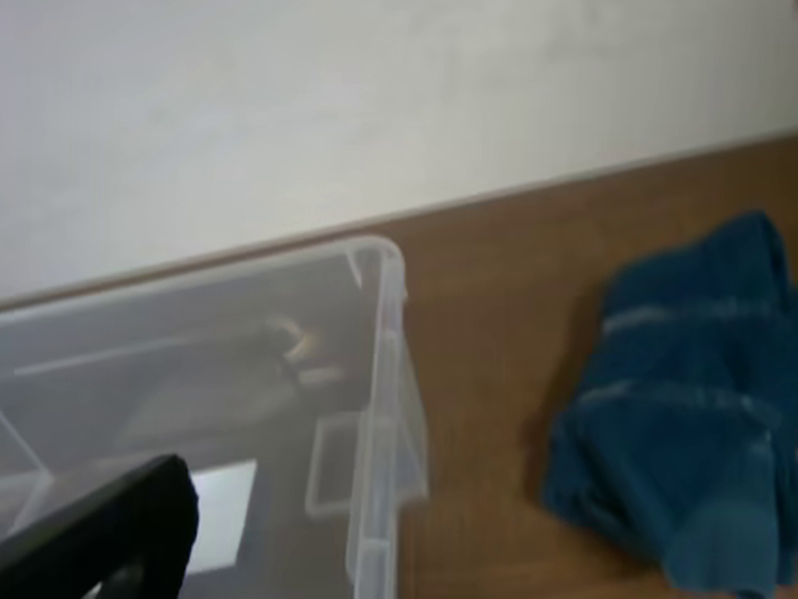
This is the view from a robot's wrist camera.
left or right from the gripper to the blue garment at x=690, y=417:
Right
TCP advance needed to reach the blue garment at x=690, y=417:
16.8 centimeters
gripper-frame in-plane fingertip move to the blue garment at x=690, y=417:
Right by 11.0 centimeters, down by 11.9 centimeters
